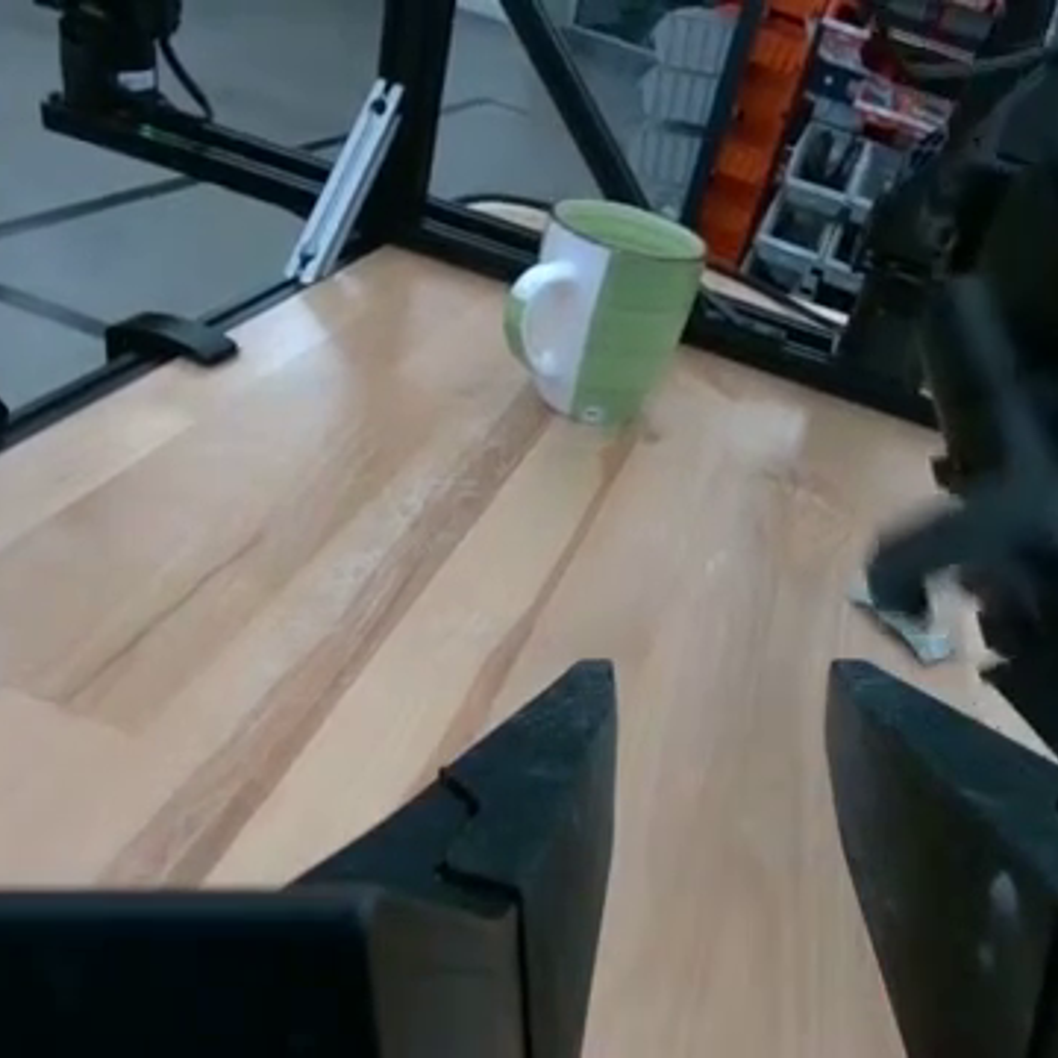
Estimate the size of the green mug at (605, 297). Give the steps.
Actual span ≈ 12.0 cm
Endpoints: (551, 407), (648, 212)
Span in the image = √((648 − 551)² + (407 − 212)²) = 218 px
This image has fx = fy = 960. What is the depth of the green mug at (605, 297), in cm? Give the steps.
Distance from the camera = focal length × actual span / span in the image = 960 × 12.0 / 218 = 52.8 cm
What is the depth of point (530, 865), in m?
0.061
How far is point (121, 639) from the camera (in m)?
0.322
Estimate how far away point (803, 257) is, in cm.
239.4
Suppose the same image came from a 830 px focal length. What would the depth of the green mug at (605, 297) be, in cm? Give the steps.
Distance from the camera = focal length × actual span / span in the image = 830 × 12.0 / 218 = 45.7 cm
